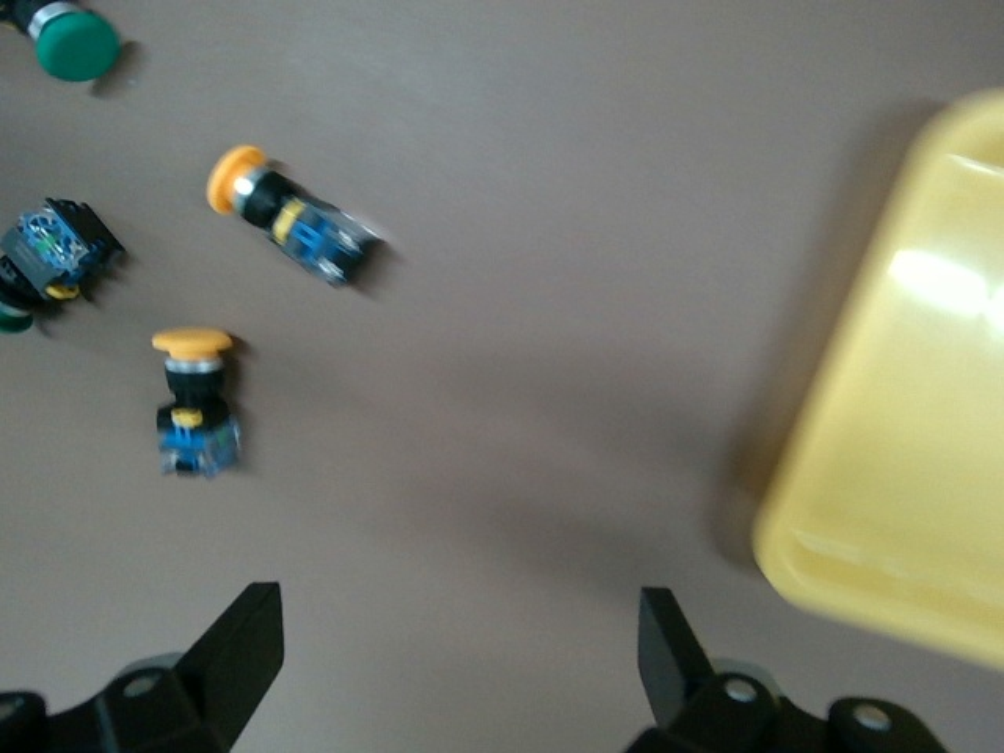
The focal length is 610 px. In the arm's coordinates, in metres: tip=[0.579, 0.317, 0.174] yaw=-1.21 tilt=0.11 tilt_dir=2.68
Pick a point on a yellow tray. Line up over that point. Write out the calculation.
Yellow tray: at (880, 532)
Going straight down, the gripper lands at: (511, 420)
Gap right in the image ≈ 0.211 m
Gap up in the image ≈ -0.064 m
Image right, in the arm's axes = (cos(yaw), sin(yaw)) = (cos(-1.21), sin(-1.21)) = (0.353, -0.936)
Image up, in the arm's axes = (-sin(yaw), cos(yaw)) = (0.936, 0.353)
Move = gap right * image right + gap up * image up = 0.211 * (0.353, -0.936) + (-0.064) * (0.936, 0.353) = (0.015, -0.220) m
Target = tip + move = (0.579, 0.317) + (0.015, -0.220) = (0.594, 0.097) m
Distance to move = sqrt(0.015^2 + (-0.220)^2) = 0.221 m
Lined up to begin with (within 0.02 m)? 0.221 >= 0.02, so no
